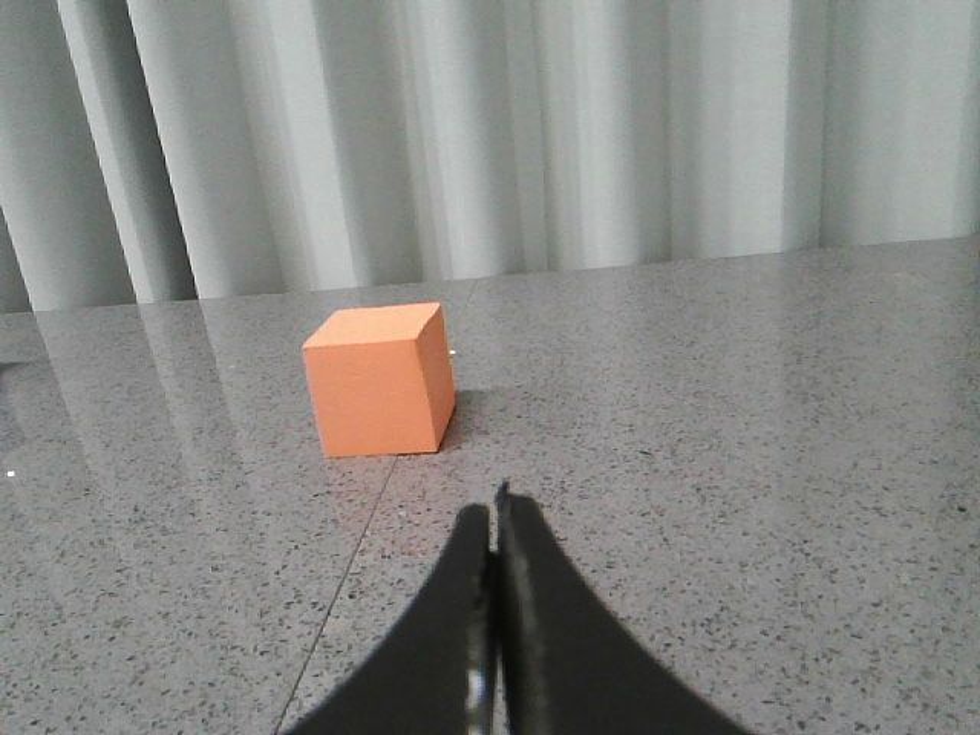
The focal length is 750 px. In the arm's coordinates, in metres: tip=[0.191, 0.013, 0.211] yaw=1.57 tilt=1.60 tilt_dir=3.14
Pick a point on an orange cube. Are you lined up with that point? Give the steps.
Orange cube: pixel (378, 382)
Going straight down, the gripper lands: below the picture
Offset right in the picture ≈ -0.065 m
Offset up in the picture ≈ 0.248 m
Picture right, in the arm's axes = (cos(yaw), sin(yaw)) = (cos(1.57), sin(1.57)) = (0.001, 1.000)
Picture up, in the arm's axes = (-sin(yaw), cos(yaw)) = (-1.000, 0.001)
Move = offset right * picture right + offset up * picture up = -0.065 * (0.001, 1.000) + 0.248 * (-1.000, 0.001) = (-0.248, -0.065) m
Target = tip + move = (0.191, 0.013) + (-0.248, -0.065) = (-0.057, -0.052) m
Distance to move = sqrt((-0.248)^2 + (-0.065)^2) = 0.256 m
Lined up (within 0.02 m)? 0.256 >= 0.02, so no
